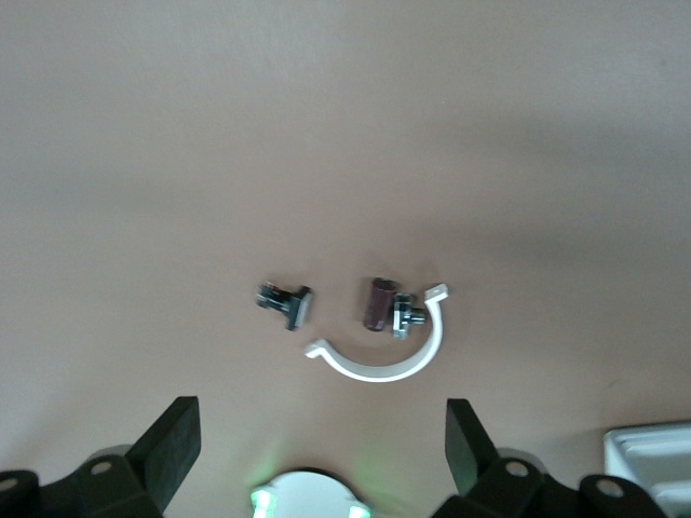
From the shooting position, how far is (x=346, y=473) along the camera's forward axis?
66.3 cm

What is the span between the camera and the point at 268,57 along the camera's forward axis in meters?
0.424

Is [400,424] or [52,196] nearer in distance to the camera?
[52,196]

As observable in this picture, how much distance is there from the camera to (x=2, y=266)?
0.560 metres

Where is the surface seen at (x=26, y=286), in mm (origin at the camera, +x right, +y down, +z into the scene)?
(-444, 32, 571)

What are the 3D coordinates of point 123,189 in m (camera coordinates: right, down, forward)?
(-0.270, -0.089, 0.499)

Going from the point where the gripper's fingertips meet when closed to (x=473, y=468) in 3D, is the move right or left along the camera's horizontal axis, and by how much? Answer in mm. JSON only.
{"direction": "right", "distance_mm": 46}

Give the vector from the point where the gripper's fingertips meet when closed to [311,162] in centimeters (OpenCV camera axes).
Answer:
(-3.1, -17.5, 30.0)

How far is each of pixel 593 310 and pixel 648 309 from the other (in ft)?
0.207

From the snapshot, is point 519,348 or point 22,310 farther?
point 22,310

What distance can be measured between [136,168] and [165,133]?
0.194 feet

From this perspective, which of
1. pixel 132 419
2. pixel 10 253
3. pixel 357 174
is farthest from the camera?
pixel 132 419

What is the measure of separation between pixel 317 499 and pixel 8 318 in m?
0.526

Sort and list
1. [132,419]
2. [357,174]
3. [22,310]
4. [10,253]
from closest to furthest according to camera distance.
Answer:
[357,174], [10,253], [22,310], [132,419]

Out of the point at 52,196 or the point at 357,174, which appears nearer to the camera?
the point at 357,174

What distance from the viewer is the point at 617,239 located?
0.467 metres

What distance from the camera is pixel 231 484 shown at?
70.1 cm

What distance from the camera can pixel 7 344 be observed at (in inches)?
24.32

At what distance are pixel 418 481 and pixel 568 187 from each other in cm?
49.2

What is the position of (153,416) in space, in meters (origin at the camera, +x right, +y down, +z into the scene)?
(-0.306, 0.239, 0.651)

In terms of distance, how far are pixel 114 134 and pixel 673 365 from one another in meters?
0.734

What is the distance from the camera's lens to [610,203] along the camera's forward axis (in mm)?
451

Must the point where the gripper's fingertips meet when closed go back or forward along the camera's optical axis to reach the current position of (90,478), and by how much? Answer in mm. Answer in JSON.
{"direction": "back", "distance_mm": 64}

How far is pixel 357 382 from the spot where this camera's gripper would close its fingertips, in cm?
43.4

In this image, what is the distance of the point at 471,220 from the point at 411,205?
7.0 cm

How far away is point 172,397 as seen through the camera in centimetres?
63.1

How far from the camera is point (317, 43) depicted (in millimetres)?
415
